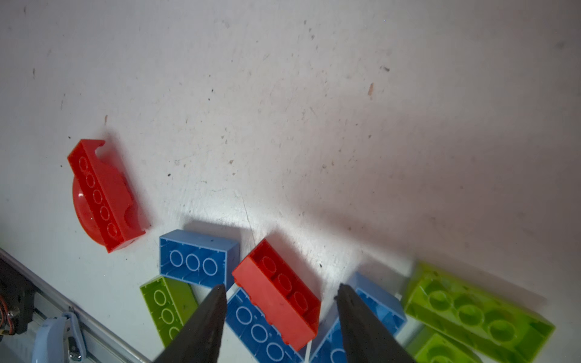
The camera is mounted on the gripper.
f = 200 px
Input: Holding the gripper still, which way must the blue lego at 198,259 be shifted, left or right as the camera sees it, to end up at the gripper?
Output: Right.
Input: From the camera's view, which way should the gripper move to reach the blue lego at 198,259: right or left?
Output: Left.
